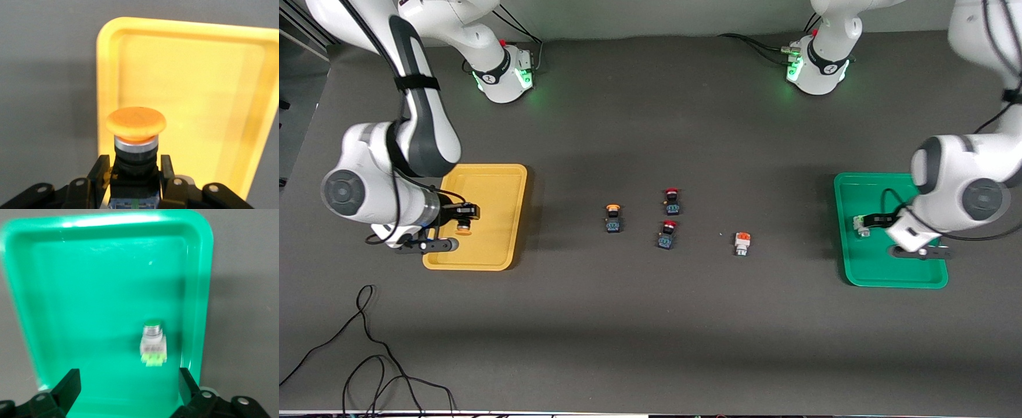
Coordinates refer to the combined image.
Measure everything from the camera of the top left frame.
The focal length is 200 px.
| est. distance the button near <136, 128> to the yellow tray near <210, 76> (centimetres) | 22.1 |
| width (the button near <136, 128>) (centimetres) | 3.9 |
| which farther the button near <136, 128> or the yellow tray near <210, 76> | yellow tray |
